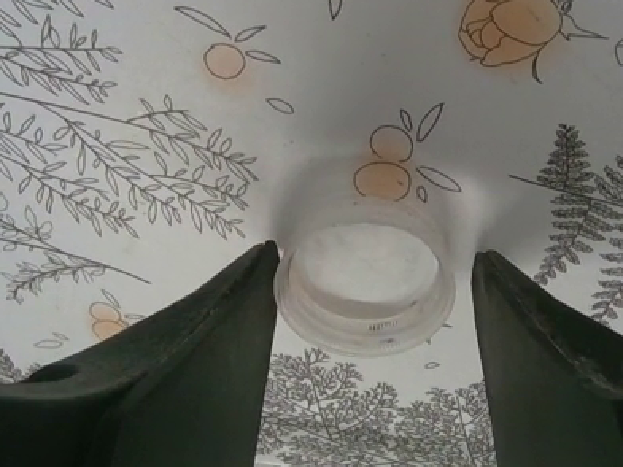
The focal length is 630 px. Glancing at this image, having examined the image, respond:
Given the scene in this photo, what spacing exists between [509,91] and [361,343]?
0.265 ft

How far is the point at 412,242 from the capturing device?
149 mm

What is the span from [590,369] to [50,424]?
0.059m

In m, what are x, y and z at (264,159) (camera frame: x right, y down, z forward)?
(-0.010, -0.017, 0.143)

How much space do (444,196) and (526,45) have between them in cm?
3.9

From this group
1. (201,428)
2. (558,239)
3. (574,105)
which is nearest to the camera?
(201,428)

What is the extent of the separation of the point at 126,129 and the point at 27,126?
0.024 metres

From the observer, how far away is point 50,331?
0.631 feet

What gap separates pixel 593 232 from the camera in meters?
0.138

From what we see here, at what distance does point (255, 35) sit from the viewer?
12.5 cm

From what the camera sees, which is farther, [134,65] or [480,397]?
[480,397]

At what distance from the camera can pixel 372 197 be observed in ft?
0.471

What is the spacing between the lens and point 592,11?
4.29 inches

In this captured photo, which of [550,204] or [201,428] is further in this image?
[550,204]

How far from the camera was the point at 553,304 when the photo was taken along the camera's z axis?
0.101 metres

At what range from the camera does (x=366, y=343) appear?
171 mm

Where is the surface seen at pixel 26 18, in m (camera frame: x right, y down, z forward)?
(-0.059, -0.045, 0.132)

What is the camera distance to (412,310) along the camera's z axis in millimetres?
162

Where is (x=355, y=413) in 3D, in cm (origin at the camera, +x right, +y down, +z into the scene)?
(1.4, 5.4, 19.2)

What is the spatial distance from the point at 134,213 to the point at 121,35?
0.151ft

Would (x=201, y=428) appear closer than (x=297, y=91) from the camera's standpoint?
Yes

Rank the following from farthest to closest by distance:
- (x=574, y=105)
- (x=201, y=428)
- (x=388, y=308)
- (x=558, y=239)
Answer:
(x=388, y=308) > (x=558, y=239) > (x=574, y=105) > (x=201, y=428)

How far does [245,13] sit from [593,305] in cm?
10.8
